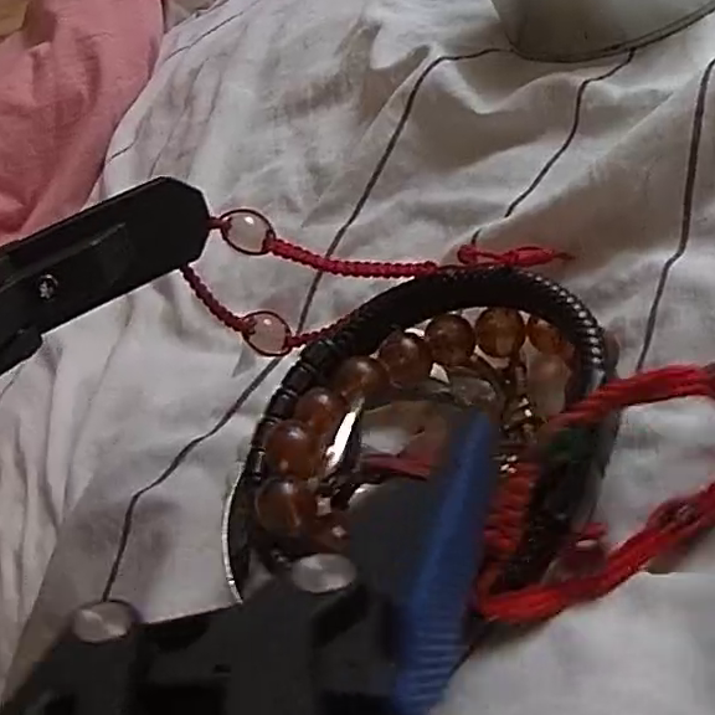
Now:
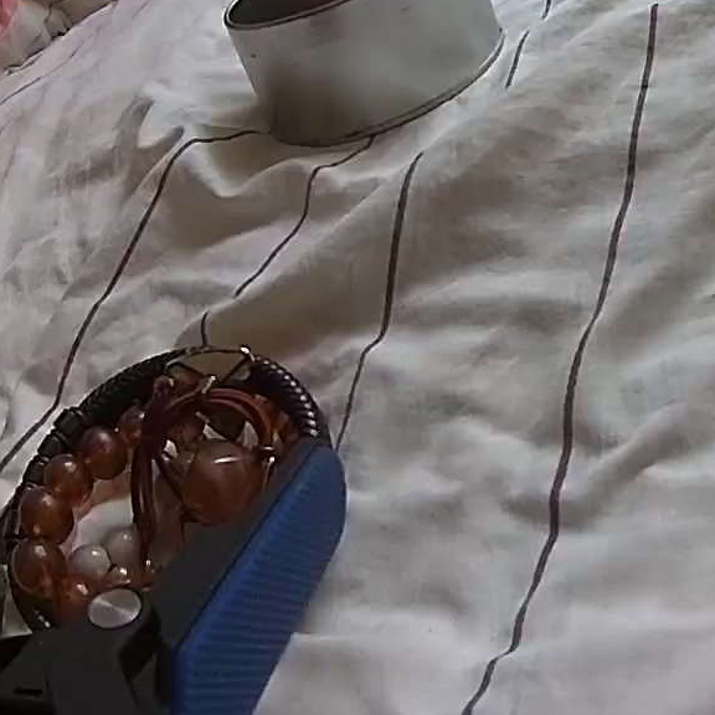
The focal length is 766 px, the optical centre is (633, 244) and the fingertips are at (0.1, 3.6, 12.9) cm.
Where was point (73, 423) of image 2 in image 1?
[322, 353]
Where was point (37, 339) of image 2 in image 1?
[272, 269]
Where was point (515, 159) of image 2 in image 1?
out of view
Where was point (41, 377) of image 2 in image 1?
[280, 307]
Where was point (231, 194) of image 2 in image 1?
[490, 111]
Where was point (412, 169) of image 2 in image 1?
[707, 77]
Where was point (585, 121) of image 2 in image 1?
out of view
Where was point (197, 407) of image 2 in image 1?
[467, 330]
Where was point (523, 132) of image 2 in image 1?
out of view
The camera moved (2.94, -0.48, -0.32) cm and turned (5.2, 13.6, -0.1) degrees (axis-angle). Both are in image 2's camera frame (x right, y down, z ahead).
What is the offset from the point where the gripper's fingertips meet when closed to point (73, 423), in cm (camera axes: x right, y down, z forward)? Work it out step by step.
Same point in image 1: (322, 353)
Lens distortion: too large to triangulate
Depth ~ 13.2 cm
Right of the camera ~ -12.3 cm
Down from the camera ~ 3.9 cm
Offset = (right, down, depth) - fingertips = (-12.3, 3.9, 13.2) - (0.1, 3.6, 12.9) = (-12.4, 0.3, 0.3) cm
Would closing now pinch that exact spot? no
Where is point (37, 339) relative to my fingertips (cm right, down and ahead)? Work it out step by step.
Same point in image 1: (272, 269)
Lens distortion: too large to triangulate
Depth ~ 19.9 cm
Right of the camera ~ -20.1 cm
Down from the camera ~ 3.2 cm
Offset = (right, down, depth) - fingertips = (-20.1, 3.2, 19.9) - (0.1, 3.6, 12.9) = (-20.2, -0.4, 7.0) cm
Would closing now pinch that exact spot? no
